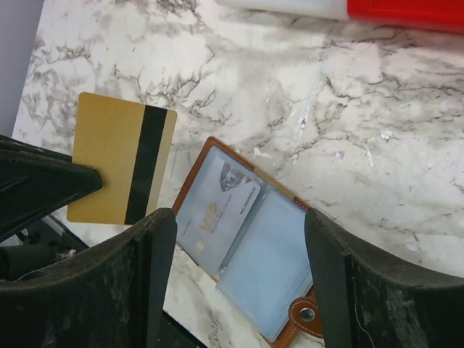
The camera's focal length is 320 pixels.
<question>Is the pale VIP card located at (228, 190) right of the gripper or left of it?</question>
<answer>Left</answer>
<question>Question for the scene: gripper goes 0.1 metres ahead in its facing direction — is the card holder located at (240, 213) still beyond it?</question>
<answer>No</answer>
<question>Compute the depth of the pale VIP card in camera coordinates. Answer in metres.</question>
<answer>0.262 metres</answer>
